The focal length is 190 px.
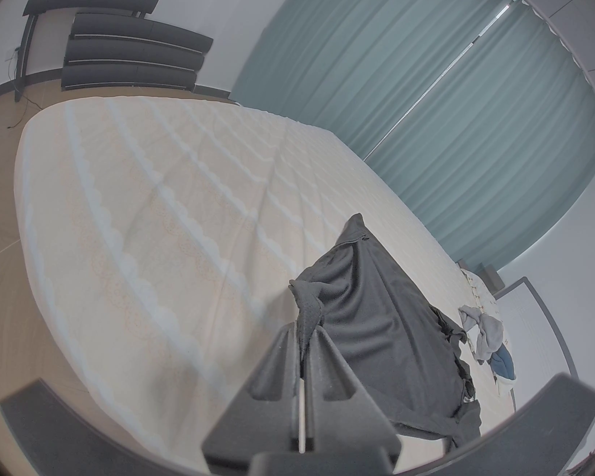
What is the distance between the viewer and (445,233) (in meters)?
1.381

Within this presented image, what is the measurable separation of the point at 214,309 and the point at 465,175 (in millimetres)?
1800

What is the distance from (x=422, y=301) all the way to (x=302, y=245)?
343 millimetres

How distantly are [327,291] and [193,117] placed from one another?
404mm

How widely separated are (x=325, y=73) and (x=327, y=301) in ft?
5.999

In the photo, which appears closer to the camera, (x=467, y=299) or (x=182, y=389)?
(x=182, y=389)

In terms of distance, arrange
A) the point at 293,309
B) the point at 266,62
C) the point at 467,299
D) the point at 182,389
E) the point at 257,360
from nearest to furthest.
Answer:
the point at 182,389, the point at 257,360, the point at 293,309, the point at 467,299, the point at 266,62

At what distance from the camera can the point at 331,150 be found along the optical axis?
80.1 centimetres

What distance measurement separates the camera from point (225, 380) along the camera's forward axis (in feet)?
0.390

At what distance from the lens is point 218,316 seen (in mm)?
147

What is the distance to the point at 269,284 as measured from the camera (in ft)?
0.650

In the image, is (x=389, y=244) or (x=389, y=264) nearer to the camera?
(x=389, y=264)

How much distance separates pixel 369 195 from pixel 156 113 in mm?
682

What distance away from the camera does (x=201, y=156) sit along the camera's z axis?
10.06 inches

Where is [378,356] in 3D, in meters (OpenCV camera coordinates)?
(0.107, 0.159, 0.215)

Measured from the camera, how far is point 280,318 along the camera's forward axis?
18.0 cm

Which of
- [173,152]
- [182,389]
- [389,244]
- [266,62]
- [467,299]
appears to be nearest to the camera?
[182,389]

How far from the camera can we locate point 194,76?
1268mm

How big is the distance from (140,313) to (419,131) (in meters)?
1.741

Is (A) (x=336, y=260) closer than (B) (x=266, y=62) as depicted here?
Yes

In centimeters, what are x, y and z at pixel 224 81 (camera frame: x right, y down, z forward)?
(-79.8, -168.8, 157.6)

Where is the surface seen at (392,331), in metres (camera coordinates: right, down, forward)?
(0.147, 0.148, 0.258)

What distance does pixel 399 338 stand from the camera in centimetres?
25.8
